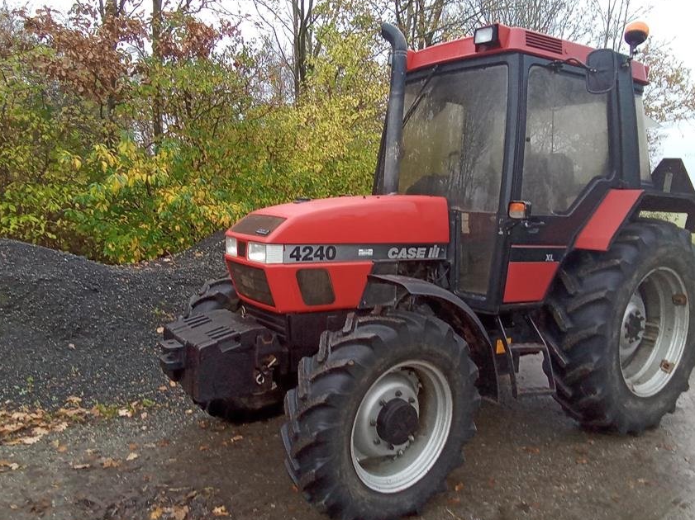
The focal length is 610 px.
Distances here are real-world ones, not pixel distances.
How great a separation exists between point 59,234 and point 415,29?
9568 mm

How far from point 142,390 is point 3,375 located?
0.99 meters

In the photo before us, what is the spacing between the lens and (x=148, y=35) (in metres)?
8.08

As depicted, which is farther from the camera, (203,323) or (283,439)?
(203,323)

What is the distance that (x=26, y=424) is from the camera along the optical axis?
404 cm

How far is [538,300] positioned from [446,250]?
0.73 m

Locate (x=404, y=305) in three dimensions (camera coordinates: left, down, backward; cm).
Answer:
(-31, 25, -333)

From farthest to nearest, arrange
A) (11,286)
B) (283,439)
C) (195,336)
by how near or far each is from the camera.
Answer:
(11,286)
(195,336)
(283,439)

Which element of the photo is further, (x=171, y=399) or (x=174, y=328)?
(x=171, y=399)

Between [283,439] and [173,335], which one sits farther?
[173,335]

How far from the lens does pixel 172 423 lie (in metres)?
4.20

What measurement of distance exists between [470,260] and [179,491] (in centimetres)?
213

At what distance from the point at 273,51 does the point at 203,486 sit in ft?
44.1

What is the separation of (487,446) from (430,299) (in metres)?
1.19

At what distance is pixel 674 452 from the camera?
391 cm

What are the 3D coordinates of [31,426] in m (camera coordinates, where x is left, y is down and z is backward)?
(2.12, 1.12, -4.05)

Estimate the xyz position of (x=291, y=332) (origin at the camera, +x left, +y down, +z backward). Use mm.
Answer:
(314, 403, -3380)

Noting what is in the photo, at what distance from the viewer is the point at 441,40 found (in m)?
14.4

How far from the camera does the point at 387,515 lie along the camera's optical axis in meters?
2.95

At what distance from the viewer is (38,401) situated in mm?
4305

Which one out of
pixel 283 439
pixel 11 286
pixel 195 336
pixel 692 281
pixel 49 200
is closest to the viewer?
pixel 283 439

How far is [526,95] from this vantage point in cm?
359

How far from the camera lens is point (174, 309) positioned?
5.82 meters
